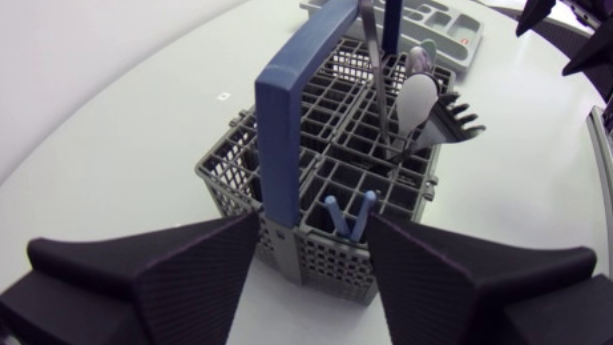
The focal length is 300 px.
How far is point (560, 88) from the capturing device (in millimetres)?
461

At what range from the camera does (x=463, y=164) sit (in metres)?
0.347

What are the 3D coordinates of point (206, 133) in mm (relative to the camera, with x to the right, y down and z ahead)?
(-136, -50, 393)

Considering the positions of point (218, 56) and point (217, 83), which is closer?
point (217, 83)

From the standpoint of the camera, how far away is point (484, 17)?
0.682 meters

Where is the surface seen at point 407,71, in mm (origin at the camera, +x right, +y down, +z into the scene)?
(90, -89, 248)

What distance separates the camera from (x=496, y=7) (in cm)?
78.7

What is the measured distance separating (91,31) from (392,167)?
577 millimetres

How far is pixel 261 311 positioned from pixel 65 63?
53.2 centimetres

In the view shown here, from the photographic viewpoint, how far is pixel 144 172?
353 millimetres

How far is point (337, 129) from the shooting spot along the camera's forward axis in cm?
21.7

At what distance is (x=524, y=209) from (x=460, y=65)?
0.270 meters

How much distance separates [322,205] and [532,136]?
1.318 ft

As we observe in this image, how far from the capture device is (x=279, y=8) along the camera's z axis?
0.678m

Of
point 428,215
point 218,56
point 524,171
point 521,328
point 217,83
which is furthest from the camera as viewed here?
point 218,56

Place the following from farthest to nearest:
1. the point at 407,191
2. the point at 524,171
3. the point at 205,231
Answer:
the point at 524,171, the point at 407,191, the point at 205,231

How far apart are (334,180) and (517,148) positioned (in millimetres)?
331

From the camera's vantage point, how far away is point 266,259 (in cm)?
26.8

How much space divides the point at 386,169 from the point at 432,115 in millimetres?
65

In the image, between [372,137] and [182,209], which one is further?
[182,209]

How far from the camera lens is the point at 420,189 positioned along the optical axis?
0.184 meters

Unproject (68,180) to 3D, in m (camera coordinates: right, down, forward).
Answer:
(-0.349, 0.023, 0.342)

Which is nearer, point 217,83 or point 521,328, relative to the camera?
point 521,328
